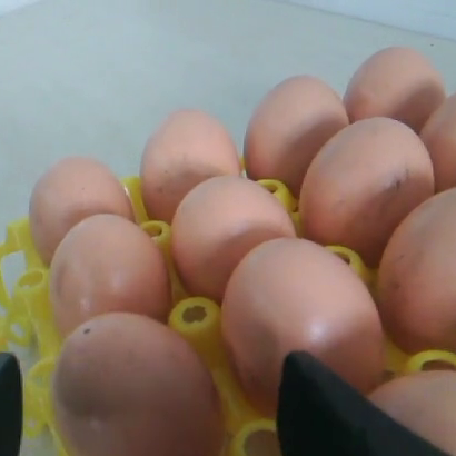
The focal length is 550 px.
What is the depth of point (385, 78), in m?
0.225
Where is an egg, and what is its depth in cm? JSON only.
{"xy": [137, 405], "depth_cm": 12.4}
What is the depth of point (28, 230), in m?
0.229
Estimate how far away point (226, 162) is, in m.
0.212
